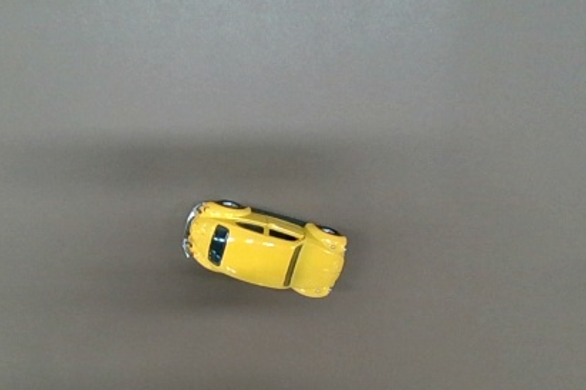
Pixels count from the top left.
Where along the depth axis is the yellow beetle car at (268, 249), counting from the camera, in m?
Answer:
around 0.35 meters
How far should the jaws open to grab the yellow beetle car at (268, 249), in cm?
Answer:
around 5 centimeters
